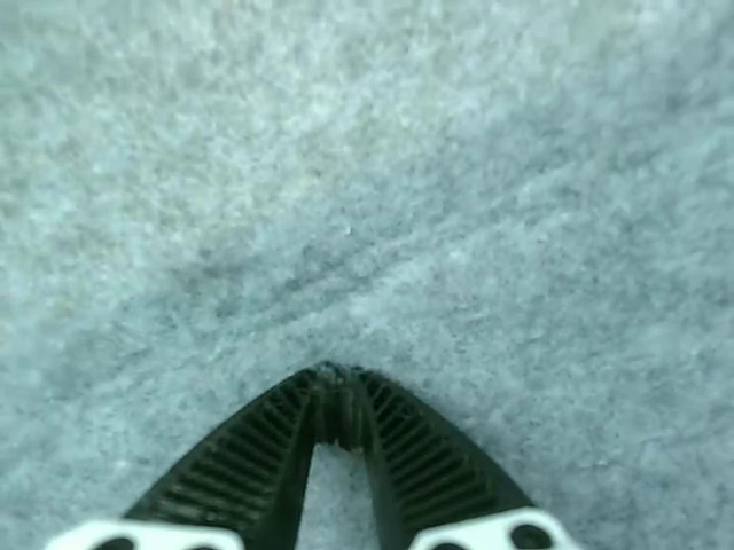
Give me the range from the camera to the surface at (337,445).
A) 40.3 cm
B) 11.5 cm
C) 75.3 cm
D) 21.6 cm
Answer: B
What distance is the surface at (211,172) from the camera at?
A) 10.7 cm
B) 7.2 cm
C) 4.8 cm
Answer: A
Distance of the surface at (313,53) from the lens?
A) 10.1 cm
B) 5.8 cm
Answer: A
Tell me how far into the scene the surface at (535,473) sits, measured from the camera.
A) 11.8 cm
B) 5.9 cm
Answer: A
